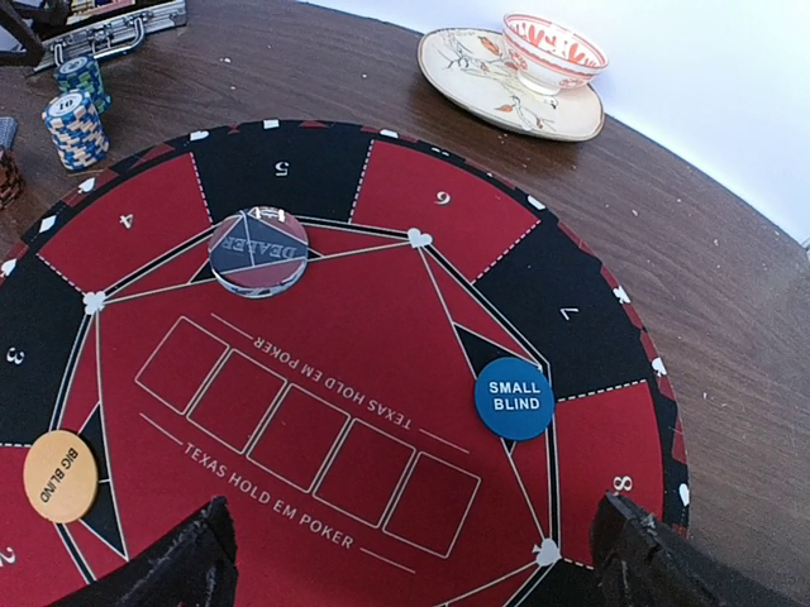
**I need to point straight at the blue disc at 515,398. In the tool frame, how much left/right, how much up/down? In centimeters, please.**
The gripper should go 5.5cm right and 5.5cm down.

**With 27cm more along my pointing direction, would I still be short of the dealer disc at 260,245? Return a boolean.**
False

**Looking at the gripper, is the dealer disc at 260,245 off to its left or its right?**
From what I can see, left.

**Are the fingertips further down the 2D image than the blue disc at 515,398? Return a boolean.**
True.

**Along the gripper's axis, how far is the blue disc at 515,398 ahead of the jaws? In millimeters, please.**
125mm ahead.

